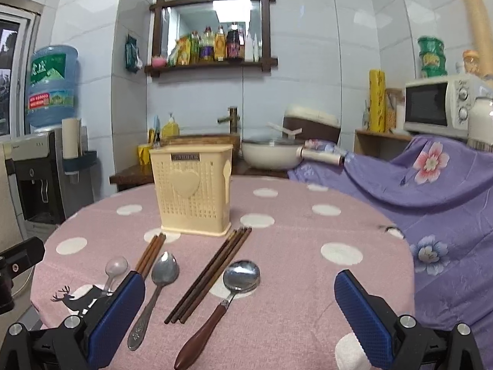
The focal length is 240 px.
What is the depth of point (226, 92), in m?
1.261
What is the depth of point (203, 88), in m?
1.257
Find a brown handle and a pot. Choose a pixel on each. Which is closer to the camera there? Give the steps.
Brown handle: at (195, 345), depth ≈ 18.9 cm
Pot: at (262, 154), depth ≈ 92.8 cm
Depths: 18.9 < 92.8
Closer: brown handle
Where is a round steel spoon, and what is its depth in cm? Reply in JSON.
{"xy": [241, 276], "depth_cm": 28.2}
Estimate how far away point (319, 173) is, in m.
0.890
